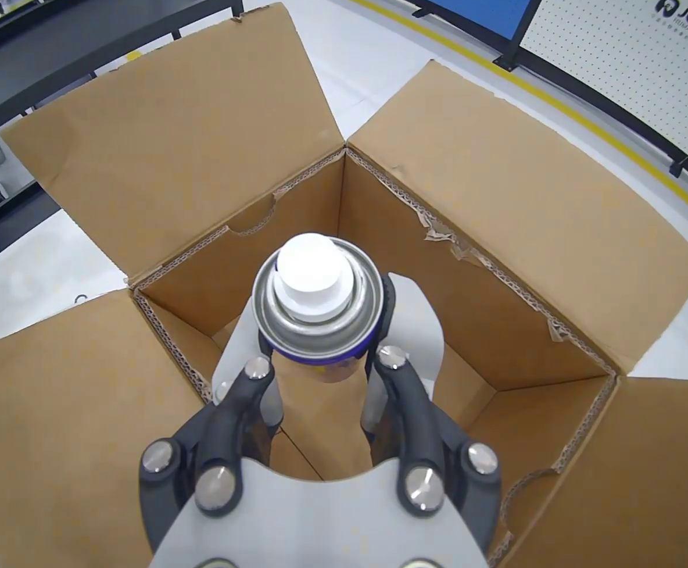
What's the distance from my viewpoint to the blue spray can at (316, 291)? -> 7.6 cm.
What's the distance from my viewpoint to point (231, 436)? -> 6.4 cm.
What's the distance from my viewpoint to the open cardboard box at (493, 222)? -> 22.9 cm.
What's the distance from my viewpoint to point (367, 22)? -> 176.1 cm.
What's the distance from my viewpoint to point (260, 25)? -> 20.2 cm.
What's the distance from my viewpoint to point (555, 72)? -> 153.3 cm.
